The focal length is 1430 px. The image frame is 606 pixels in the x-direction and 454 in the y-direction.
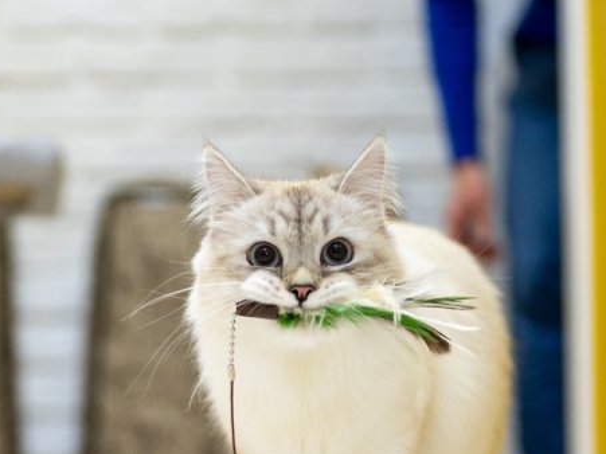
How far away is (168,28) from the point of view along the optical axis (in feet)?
11.1

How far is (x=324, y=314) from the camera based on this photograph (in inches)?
53.5

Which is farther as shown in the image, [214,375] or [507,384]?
[507,384]

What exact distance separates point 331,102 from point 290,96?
0.10 m

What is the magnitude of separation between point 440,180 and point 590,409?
3.15ft

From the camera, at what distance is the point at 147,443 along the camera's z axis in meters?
3.07

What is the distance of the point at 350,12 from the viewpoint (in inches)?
133

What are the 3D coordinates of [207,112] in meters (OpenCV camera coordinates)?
(-0.22, -0.27, 3.37)

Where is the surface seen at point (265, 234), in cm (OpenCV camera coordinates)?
(-4, 1, 144)

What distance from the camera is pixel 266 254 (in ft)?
4.69

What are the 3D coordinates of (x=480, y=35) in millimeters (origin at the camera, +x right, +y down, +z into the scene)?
(411, -443, 3331)

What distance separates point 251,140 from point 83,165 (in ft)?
1.30

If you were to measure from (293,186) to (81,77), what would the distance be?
6.38ft

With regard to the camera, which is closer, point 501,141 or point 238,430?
point 238,430

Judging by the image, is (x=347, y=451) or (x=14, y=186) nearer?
(x=347, y=451)

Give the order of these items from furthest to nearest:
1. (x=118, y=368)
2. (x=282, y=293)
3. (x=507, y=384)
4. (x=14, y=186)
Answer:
1. (x=118, y=368)
2. (x=14, y=186)
3. (x=507, y=384)
4. (x=282, y=293)

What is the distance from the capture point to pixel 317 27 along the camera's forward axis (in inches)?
133

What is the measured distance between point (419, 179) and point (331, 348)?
197cm

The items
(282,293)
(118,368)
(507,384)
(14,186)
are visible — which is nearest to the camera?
(282,293)

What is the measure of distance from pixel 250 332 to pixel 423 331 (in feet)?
0.58

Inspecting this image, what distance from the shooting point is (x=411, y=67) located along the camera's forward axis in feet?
11.0

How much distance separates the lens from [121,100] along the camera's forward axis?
11.1 ft

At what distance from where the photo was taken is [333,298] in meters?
1.36
